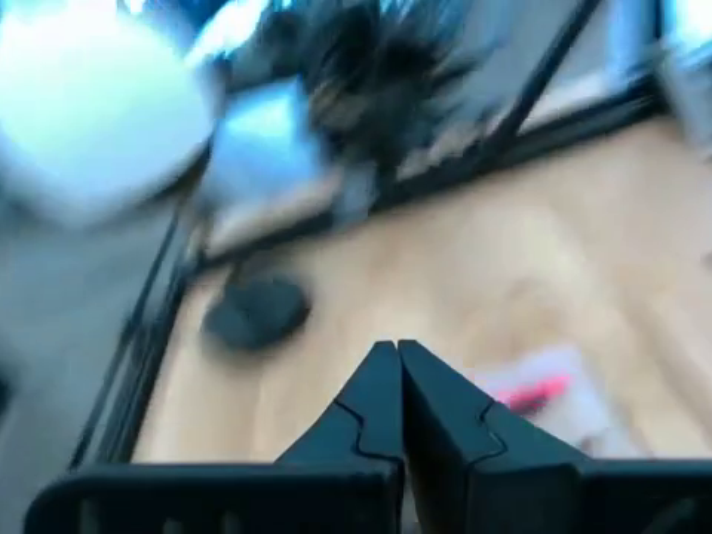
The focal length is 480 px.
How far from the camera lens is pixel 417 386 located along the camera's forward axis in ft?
0.27

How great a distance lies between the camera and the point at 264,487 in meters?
0.04

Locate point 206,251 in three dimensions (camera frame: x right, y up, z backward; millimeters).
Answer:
(-252, 26, -805)

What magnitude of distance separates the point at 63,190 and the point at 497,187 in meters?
0.52

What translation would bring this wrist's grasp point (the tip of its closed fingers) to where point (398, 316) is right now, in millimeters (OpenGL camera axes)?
(40, -37, -448)

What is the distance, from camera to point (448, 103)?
42.7cm

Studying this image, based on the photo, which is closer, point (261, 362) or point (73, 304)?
point (261, 362)

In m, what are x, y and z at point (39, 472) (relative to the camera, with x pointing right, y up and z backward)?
(-1.253, -0.813, -1.850)

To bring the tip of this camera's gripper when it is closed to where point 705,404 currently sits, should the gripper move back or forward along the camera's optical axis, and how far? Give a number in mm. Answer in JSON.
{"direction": "forward", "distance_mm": 249}

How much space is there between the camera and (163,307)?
2.362ft

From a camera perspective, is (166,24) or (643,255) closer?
(166,24)

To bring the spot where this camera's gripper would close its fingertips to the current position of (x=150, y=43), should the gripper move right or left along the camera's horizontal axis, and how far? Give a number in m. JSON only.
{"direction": "left", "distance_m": 0.180}

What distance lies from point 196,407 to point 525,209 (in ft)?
1.55

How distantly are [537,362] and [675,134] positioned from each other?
1.242 ft

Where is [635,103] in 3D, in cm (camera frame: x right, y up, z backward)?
(37.8, 22.1, -65.2)

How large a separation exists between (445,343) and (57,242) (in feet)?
12.69

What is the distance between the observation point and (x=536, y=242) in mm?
560

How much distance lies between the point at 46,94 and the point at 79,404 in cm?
205.5

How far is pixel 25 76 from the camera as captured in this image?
1.265 ft

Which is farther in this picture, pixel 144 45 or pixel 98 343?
pixel 98 343

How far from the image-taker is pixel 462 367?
47.3 cm

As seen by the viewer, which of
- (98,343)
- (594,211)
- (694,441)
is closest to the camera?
(694,441)

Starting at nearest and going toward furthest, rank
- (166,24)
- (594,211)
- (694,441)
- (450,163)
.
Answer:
(694,441), (166,24), (594,211), (450,163)

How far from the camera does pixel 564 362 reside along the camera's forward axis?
432 millimetres

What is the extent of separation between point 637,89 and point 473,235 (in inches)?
12.67

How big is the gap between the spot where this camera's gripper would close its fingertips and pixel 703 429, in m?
0.35

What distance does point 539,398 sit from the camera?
413 millimetres
